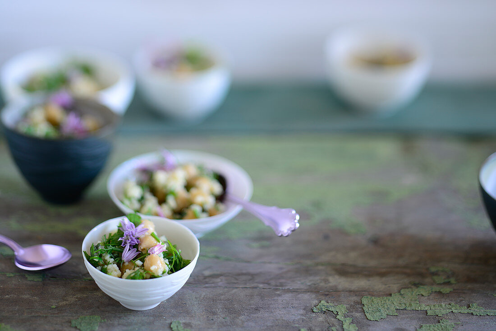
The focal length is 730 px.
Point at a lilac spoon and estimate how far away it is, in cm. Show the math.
Position in the image: (266, 212)
Edges: (216, 174), (297, 227)
Size in pixels = sqrt((297 - 216)^2 + (227 - 174)^2) = 97 px
True size ≈ 8.9 cm
Depth = focal length * true size / size in pixels = 730 * 8.9 / 97 = 67.0 cm
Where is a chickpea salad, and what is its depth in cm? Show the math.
Position in the image: (135, 251)
Edges: (84, 251), (190, 260)
Size in pixels = sqrt((190 - 84)^2 + (260 - 251)^2) = 106 px
True size ≈ 8.9 cm
Depth = focal length * true size / size in pixels = 730 * 8.9 / 106 = 61.3 cm
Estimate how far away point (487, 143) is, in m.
0.921
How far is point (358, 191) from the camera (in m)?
0.811
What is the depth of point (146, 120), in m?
0.930
